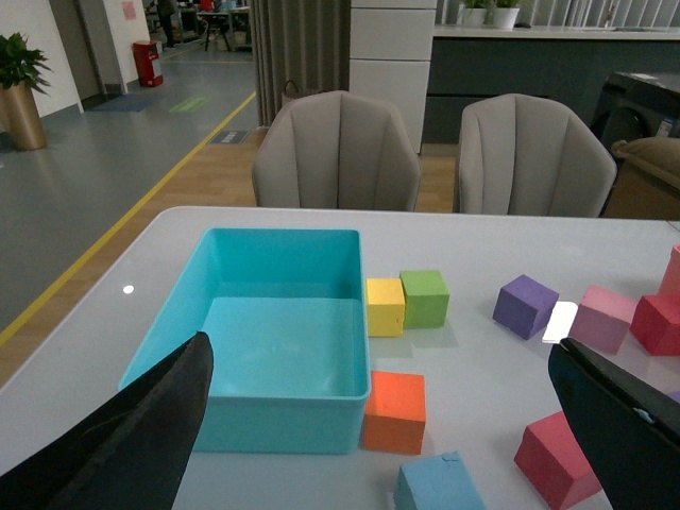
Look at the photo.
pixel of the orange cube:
(395, 408)
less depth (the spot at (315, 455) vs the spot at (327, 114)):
The spot at (315, 455).
